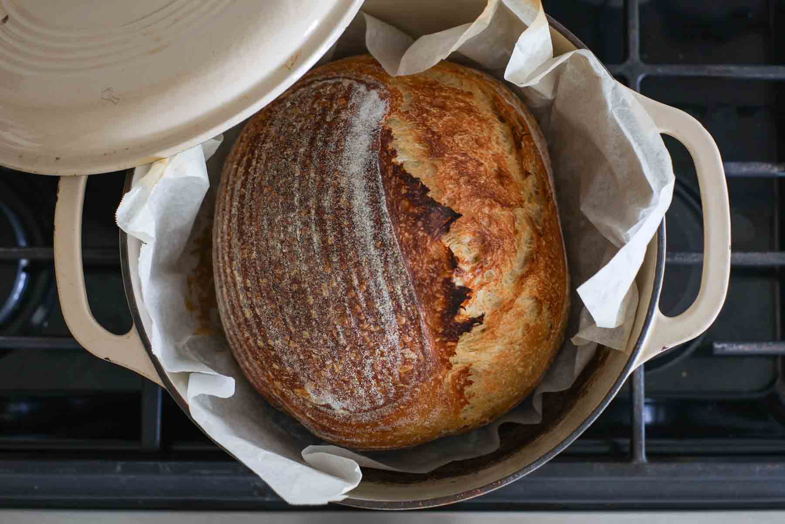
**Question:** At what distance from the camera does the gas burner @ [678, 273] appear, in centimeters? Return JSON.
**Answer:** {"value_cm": 49.9}

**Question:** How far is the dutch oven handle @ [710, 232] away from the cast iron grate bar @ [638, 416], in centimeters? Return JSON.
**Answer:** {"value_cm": 11.0}

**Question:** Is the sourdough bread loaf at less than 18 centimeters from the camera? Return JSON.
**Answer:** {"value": false}

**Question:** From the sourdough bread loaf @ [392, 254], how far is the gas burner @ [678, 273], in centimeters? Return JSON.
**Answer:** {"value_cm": 19.3}

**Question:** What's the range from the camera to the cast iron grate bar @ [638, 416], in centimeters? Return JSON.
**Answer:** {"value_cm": 45.3}

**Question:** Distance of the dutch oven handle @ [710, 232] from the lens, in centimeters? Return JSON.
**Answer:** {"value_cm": 40.4}

